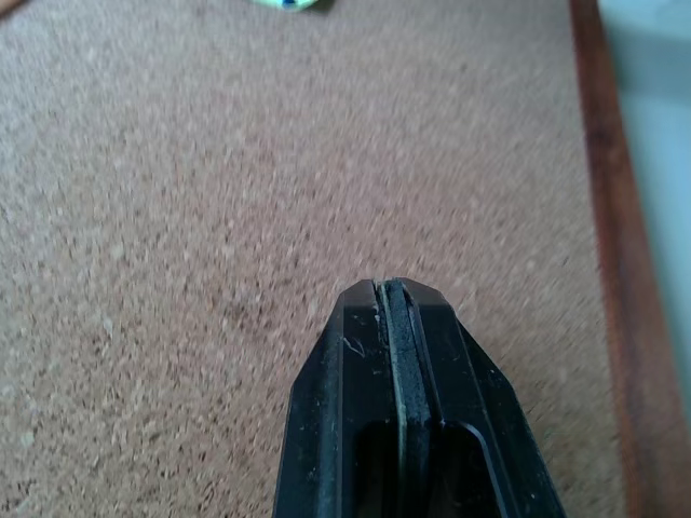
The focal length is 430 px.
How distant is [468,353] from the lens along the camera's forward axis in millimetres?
69

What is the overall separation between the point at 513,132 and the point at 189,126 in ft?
0.43

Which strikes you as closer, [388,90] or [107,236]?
[107,236]

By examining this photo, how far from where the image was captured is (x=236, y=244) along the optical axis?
0.441 feet

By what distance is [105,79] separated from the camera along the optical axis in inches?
6.76

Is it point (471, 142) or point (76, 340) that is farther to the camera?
point (471, 142)

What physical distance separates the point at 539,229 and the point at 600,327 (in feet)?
0.13

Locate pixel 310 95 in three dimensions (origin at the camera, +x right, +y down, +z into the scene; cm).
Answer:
(-1.5, -6.9, 17.8)

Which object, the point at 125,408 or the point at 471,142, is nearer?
the point at 125,408

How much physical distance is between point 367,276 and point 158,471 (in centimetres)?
7.5

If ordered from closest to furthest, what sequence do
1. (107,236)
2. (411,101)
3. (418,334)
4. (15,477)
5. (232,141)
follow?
(418,334) → (15,477) → (107,236) → (232,141) → (411,101)

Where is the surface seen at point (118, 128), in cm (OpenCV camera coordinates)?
(-8.5, -4.9, 15.7)

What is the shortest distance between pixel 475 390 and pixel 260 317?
73 mm

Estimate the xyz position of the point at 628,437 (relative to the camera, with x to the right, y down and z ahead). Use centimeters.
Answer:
(7.6, 4.7, 11.2)

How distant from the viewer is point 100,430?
102mm

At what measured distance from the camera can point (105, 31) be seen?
18.9 centimetres

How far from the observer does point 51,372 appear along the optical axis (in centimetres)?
10.8

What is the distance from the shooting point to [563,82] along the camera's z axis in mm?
202

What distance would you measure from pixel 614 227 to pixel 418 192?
7.1 cm

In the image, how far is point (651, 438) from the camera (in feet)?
0.37

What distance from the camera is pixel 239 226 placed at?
0.14 m

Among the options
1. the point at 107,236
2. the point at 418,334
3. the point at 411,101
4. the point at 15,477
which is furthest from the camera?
the point at 411,101

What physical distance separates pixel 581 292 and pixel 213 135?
0.14 metres
